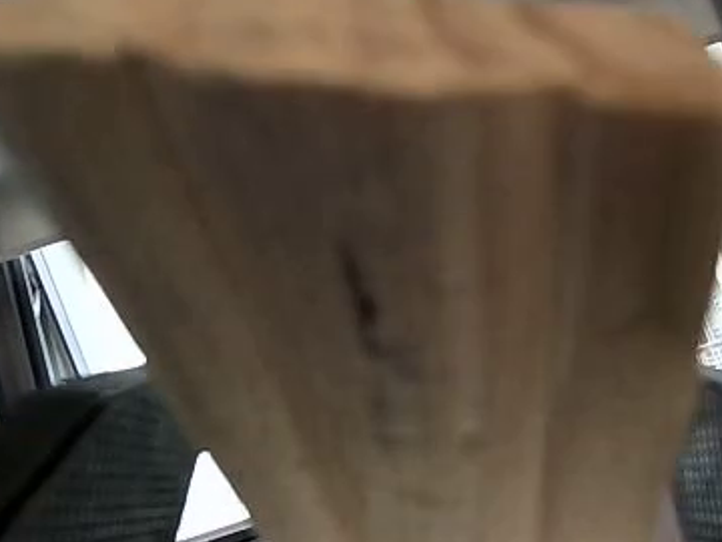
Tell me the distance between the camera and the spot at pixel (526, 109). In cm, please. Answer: It's 5.2 cm away.
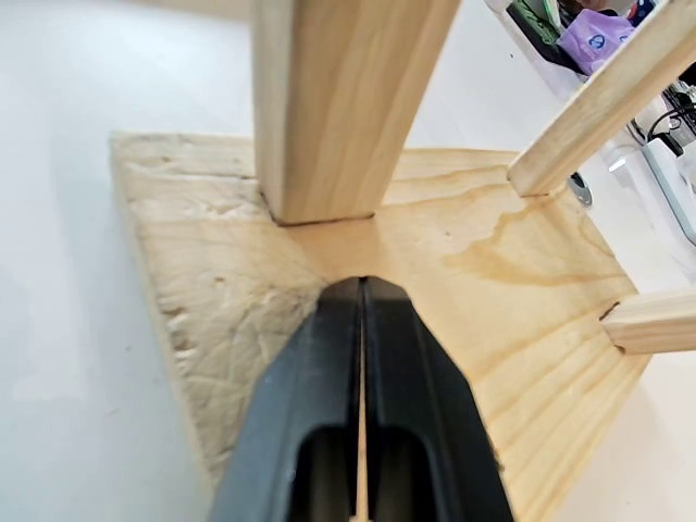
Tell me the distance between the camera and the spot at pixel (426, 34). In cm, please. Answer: It's 8.0 cm away.
